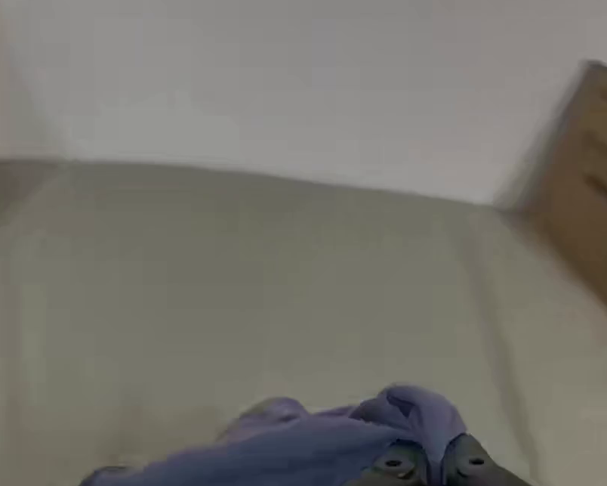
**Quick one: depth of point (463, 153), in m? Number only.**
1.053

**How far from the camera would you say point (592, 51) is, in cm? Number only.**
88.7

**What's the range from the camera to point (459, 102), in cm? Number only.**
97.6

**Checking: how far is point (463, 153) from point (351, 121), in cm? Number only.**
31.7

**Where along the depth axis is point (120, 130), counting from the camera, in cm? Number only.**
94.4

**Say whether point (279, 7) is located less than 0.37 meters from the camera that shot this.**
nope

